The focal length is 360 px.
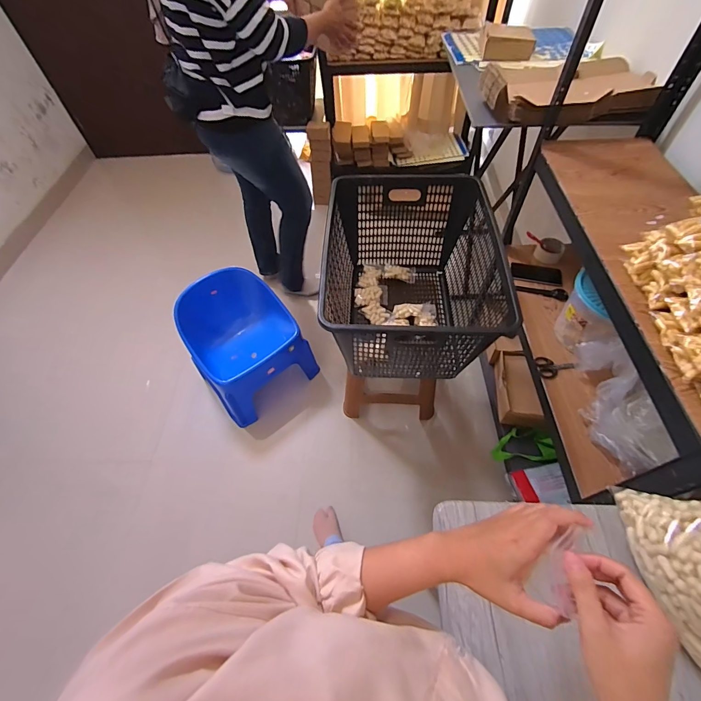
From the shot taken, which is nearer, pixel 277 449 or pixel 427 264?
pixel 427 264

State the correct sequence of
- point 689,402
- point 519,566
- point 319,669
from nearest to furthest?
point 319,669
point 519,566
point 689,402

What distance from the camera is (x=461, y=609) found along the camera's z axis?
0.492m

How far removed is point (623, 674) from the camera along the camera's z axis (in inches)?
9.90

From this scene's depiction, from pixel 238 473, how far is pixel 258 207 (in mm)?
1250

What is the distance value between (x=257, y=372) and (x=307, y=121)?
1634 mm

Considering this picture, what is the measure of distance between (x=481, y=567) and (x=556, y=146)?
1108 mm

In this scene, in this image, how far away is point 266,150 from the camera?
1.361m

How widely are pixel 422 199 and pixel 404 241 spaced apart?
0.465 ft

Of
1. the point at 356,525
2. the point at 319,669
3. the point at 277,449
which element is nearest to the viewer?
the point at 319,669

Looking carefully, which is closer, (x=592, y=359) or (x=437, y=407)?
(x=592, y=359)

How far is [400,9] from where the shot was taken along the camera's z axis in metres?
1.853

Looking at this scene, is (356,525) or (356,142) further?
(356,142)

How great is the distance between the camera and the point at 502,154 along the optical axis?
208.8 centimetres

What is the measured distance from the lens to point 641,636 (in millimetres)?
257

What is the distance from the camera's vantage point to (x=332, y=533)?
49.87 inches

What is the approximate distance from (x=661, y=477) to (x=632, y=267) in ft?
1.273

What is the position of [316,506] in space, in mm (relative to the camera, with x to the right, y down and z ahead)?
(-126, 574, 1309)

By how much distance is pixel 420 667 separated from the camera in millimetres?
279

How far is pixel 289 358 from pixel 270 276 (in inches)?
28.36

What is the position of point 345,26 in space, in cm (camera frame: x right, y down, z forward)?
(-1.9, -114.6, 125.9)

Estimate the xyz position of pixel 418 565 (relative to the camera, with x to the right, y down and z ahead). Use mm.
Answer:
(67, 211, 350)

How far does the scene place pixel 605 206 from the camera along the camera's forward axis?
0.855m
